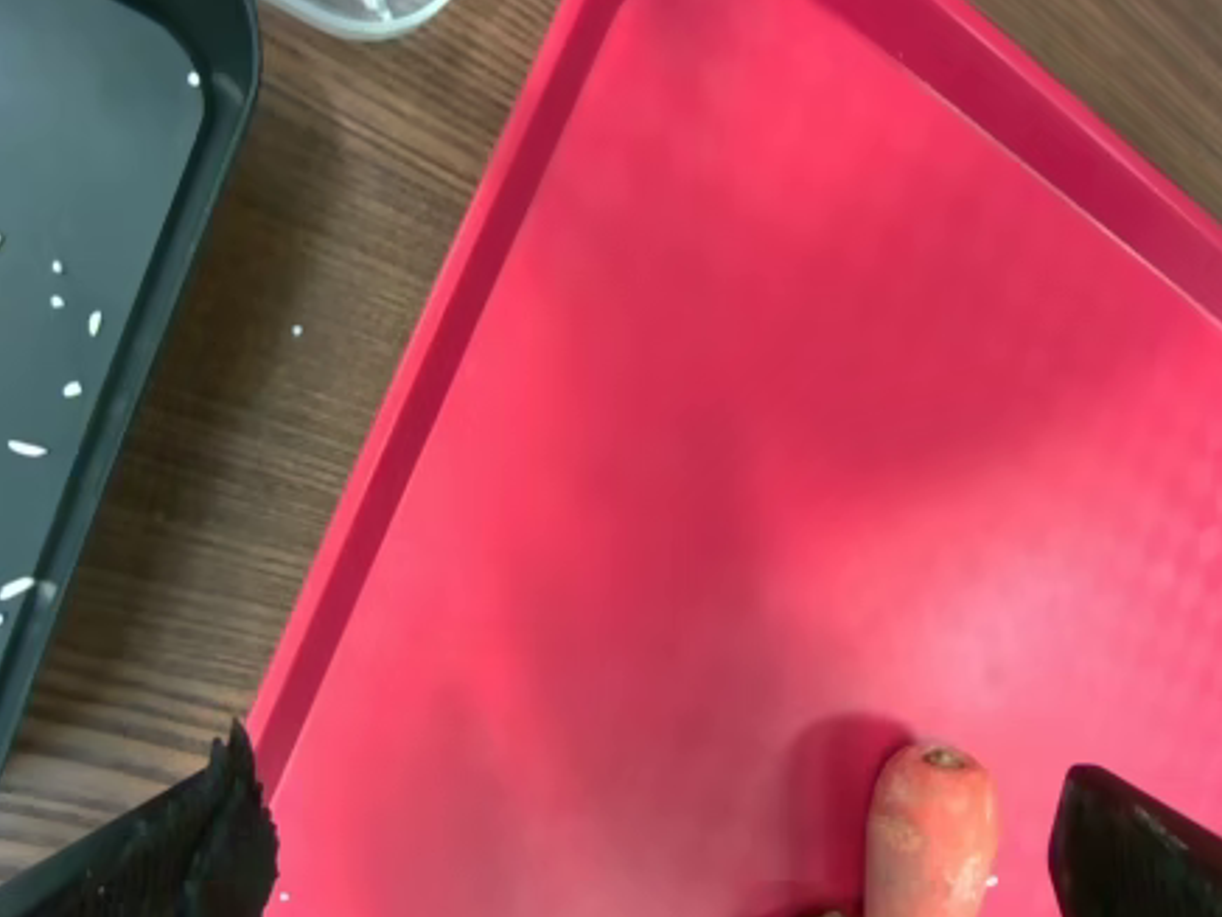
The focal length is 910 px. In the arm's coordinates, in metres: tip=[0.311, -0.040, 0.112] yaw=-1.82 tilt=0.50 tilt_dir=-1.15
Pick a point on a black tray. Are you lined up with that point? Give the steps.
Black tray: pixel (18, 63)
Spot straight below the gripper: (444, 563)
Gap right in the image ≈ -0.074 m
Gap up in the image ≈ 0.099 m
Image right, in the arm's axes = (cos(yaw), sin(yaw)) = (cos(-1.82), sin(-1.82)) = (-0.247, -0.969)
Image up, in the arm's axes = (-sin(yaw), cos(yaw)) = (0.969, -0.247)
Move = gap right * image right + gap up * image up = -0.074 * (-0.247, -0.969) + 0.099 * (0.969, -0.247) = (0.114, 0.047) m
Goal = tip + move = (0.311, -0.040) + (0.114, 0.047) = (0.425, 0.007) m
Distance to move = sqrt(0.114^2 + 0.047^2) = 0.123 m
Lined up (within 0.02 m)? 0.123 >= 0.02, so no
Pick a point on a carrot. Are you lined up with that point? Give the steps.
Carrot: pixel (931, 814)
Spot straight below the gripper: (444, 563)
Gap right in the image ≈ 0.123 m
Gap up in the image ≈ -0.073 m
Image right, in the arm's axes = (cos(yaw), sin(yaw)) = (cos(-1.82), sin(-1.82)) = (-0.247, -0.969)
Image up, in the arm's axes = (-sin(yaw), cos(yaw)) = (0.969, -0.247)
Move = gap right * image right + gap up * image up = 0.123 * (-0.247, -0.969) + (-0.073) * (0.969, -0.247) = (-0.101, -0.101) m
Goal = tip + move = (0.311, -0.040) + (-0.101, -0.101) = (0.210, -0.141) m
Distance to move = sqrt((-0.101)^2 + (-0.101)^2) = 0.143 m
Lined up (within 0.02 m)? 0.143 >= 0.02, so no
